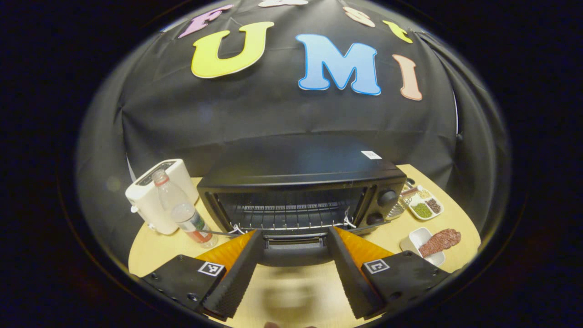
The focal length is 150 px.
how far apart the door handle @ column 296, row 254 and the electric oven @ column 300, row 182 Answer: 10 cm
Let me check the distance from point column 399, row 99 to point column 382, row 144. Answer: 26 cm
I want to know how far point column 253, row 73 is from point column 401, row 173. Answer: 52 cm
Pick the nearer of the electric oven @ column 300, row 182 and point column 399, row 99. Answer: the electric oven @ column 300, row 182
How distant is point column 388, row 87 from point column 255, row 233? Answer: 70 cm
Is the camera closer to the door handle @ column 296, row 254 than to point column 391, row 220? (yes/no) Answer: yes
